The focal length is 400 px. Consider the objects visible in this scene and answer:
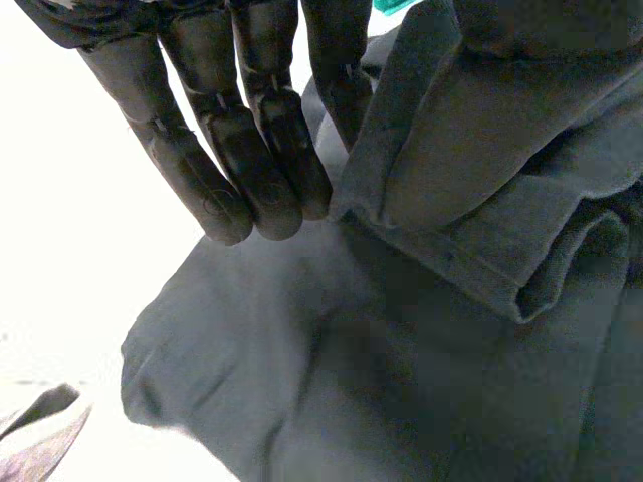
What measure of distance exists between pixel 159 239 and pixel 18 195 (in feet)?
0.622

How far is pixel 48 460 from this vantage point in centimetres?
37.0

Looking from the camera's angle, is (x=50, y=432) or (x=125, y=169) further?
(x=125, y=169)

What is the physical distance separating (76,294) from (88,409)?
0.228 metres

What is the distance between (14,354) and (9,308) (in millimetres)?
64

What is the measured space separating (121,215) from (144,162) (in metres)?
0.090

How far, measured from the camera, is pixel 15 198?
514 mm

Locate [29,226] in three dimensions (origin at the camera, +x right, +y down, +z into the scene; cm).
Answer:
(-39.3, -2.4, 52.4)

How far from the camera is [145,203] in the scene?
24.23 inches

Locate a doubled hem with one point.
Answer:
(453, 260)

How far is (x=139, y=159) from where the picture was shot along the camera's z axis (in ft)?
1.996

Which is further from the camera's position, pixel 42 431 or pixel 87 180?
pixel 87 180

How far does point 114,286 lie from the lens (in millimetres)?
593

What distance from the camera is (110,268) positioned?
588mm

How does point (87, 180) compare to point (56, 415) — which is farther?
point (87, 180)

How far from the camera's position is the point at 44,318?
1.774 feet

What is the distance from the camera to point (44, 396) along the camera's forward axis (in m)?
0.396

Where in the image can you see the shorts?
[302,401]

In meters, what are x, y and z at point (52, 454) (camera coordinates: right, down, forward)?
(-0.256, 0.200, 0.371)
